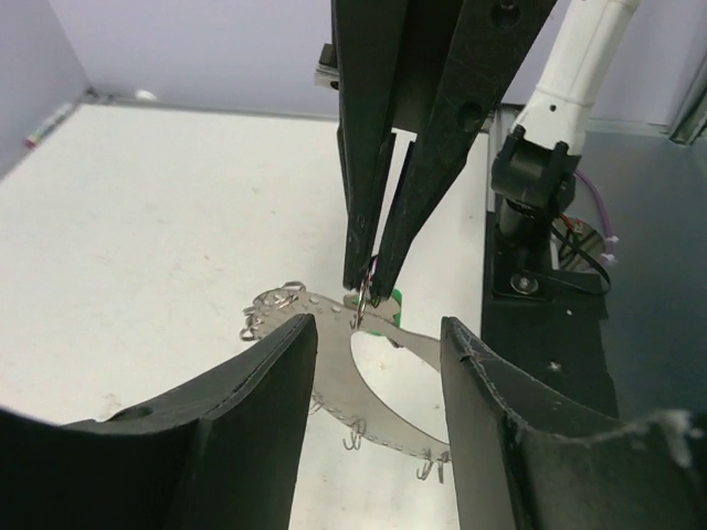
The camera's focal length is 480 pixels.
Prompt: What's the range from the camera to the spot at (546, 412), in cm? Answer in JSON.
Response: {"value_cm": 7.3}

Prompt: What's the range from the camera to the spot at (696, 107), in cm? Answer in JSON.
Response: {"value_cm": 65.9}

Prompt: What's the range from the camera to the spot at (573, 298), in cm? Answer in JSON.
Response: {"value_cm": 51.8}

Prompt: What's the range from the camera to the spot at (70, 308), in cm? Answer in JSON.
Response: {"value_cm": 56.7}

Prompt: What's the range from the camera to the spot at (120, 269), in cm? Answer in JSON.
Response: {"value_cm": 60.1}

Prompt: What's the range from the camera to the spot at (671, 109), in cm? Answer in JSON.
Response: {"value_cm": 70.7}

